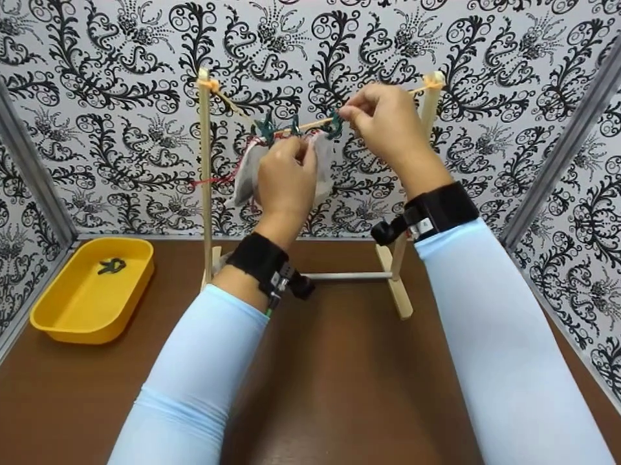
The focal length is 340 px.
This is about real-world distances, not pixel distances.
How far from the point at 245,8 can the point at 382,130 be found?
0.324 m

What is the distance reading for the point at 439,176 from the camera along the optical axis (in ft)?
1.397

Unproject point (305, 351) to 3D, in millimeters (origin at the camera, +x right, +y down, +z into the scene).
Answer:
(-10, 229, 653)

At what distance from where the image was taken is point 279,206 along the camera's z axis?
18.29 inches

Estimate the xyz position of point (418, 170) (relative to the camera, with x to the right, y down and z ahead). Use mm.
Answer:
(135, -77, 427)

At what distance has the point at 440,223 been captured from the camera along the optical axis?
402mm

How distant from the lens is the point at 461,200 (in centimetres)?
41.4

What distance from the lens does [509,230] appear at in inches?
37.73

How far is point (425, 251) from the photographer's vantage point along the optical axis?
1.360 feet

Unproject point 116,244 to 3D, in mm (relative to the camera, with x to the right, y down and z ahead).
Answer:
(-461, 30, 788)

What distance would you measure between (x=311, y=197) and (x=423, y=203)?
0.516 feet

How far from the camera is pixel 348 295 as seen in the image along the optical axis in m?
0.758

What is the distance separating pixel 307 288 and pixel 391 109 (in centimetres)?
26.5

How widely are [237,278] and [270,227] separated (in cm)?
8.3

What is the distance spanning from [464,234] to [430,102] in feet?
0.839

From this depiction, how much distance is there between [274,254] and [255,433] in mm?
323

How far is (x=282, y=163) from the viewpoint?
0.451 meters

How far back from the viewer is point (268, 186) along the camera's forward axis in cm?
47.8
